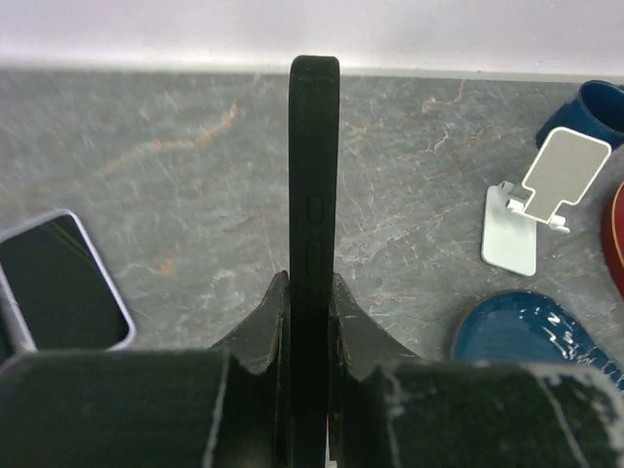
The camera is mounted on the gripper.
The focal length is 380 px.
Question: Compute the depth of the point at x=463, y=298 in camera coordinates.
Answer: About 412 millimeters

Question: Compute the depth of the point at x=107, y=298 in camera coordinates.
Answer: About 339 millimeters

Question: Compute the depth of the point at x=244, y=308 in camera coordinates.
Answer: About 367 millimeters

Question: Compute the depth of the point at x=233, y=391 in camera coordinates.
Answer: About 42 millimeters

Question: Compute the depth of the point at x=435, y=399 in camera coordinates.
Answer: About 32 millimeters

